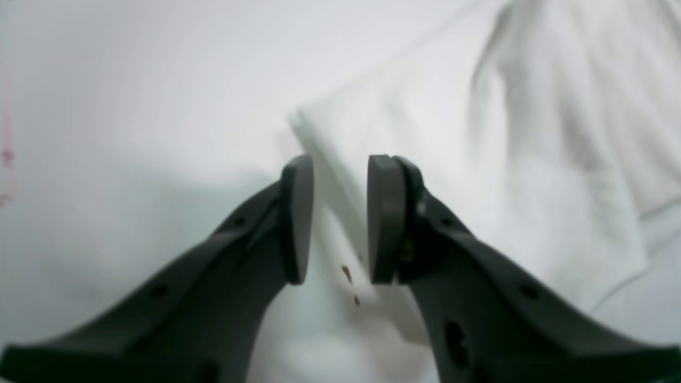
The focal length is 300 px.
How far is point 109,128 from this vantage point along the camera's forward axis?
8.29 inches

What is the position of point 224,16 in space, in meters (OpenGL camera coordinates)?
(-0.079, 0.119, -0.206)

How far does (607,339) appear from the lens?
0.047 meters

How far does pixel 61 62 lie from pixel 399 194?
0.962 feet

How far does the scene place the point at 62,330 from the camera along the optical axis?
0.624 ft

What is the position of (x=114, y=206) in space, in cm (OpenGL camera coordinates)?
(-14.7, -1.0, -19.8)

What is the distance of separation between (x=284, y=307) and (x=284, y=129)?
4.06 inches

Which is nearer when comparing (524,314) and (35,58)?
(524,314)

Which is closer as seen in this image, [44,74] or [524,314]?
[524,314]

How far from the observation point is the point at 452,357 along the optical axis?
7.5 cm

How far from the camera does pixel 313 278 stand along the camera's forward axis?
166 mm

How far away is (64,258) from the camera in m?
0.199

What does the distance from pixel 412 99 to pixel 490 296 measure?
5.32 inches

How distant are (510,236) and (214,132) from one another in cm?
18.4

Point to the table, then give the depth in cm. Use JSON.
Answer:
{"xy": [127, 73], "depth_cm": 21.6}

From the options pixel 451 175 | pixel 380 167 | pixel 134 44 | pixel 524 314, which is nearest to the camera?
pixel 524 314

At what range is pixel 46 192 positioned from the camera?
0.213m

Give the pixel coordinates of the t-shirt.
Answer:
[541, 129]

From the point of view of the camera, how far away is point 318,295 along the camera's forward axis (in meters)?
0.164
